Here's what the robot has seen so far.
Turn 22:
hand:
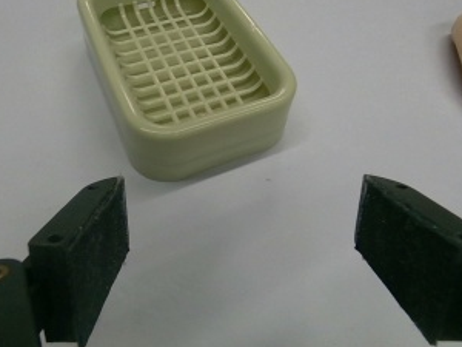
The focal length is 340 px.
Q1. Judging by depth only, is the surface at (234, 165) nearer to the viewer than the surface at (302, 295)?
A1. no

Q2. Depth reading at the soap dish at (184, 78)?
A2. I'd estimate 0.173 meters.

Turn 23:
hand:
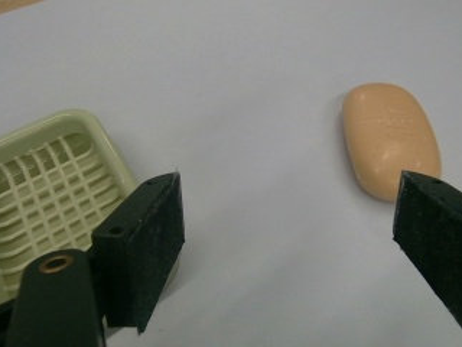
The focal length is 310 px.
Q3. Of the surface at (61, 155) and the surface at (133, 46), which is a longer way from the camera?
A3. The surface at (133, 46) is the more distant one.

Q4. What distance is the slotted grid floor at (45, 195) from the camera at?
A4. That's 0.190 meters.

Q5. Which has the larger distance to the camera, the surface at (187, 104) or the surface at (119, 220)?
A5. The surface at (187, 104) is farther.

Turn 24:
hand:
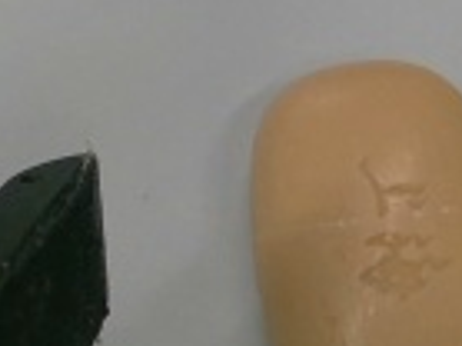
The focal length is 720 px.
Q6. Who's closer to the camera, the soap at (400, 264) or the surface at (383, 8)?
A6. The soap at (400, 264) sits closer.

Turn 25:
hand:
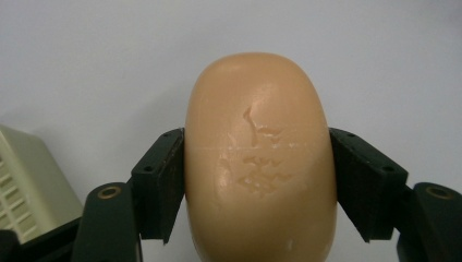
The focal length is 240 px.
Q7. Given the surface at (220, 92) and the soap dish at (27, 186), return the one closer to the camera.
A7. It looks like the surface at (220, 92) is nearer.

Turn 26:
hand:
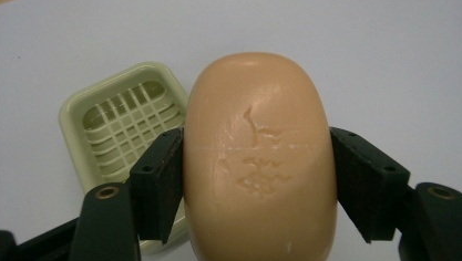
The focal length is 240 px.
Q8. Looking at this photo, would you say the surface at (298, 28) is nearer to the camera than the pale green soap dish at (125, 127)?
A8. no

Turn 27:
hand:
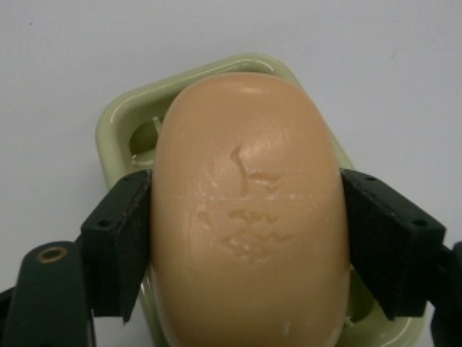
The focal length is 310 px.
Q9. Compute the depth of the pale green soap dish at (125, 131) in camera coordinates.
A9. Roughly 0.125 meters.

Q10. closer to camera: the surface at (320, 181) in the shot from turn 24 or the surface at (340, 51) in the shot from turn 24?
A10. Going with the surface at (320, 181) in the shot from turn 24.

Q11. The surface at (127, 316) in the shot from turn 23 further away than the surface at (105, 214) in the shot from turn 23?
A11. no

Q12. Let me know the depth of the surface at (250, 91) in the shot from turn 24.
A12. Depth: 0.189 meters.

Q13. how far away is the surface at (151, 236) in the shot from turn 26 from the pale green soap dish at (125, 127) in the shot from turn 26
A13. I get 0.124 meters.

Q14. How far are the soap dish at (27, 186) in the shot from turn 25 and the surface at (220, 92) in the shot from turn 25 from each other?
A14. It comes to 0.118 meters.

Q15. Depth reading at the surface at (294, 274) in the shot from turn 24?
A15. Close to 0.146 meters.

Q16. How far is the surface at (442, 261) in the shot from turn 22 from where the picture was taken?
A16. Estimated at 0.072 meters.

